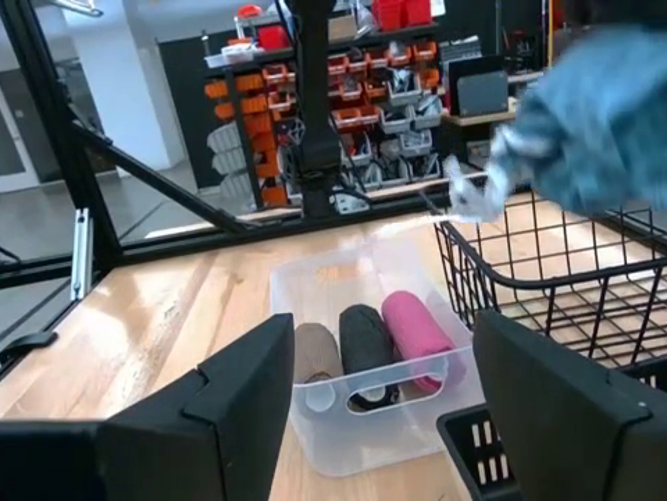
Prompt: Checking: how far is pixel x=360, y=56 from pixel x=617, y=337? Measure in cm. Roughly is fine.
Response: Approx. 216 centimetres.

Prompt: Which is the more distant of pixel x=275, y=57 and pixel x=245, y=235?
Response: Pixel x=275, y=57.

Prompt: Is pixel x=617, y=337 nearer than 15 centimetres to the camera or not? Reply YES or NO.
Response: NO.

